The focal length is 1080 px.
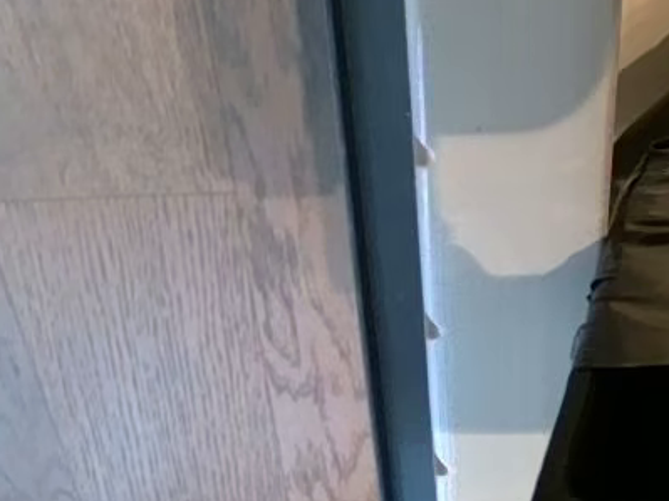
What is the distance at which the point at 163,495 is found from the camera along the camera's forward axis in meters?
0.746

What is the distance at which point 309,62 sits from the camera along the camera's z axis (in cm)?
55.5

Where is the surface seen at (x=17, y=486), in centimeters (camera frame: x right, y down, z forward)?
(-18.9, 14.7, 73.9)

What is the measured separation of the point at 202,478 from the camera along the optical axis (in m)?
0.737

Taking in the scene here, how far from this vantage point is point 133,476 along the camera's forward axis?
0.734m

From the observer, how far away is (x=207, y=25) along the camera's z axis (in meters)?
0.545

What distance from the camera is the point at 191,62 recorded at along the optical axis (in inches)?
21.97

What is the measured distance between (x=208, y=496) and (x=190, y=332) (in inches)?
5.56

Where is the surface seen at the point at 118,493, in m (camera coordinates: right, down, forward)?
(-0.132, 0.156, 0.745)

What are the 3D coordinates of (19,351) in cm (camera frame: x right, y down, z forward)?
(-17.1, 5.7, 67.2)

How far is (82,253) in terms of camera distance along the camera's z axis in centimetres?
63.0

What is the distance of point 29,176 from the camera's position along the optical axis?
60.1cm

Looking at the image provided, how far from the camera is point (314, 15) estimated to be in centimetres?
53.9
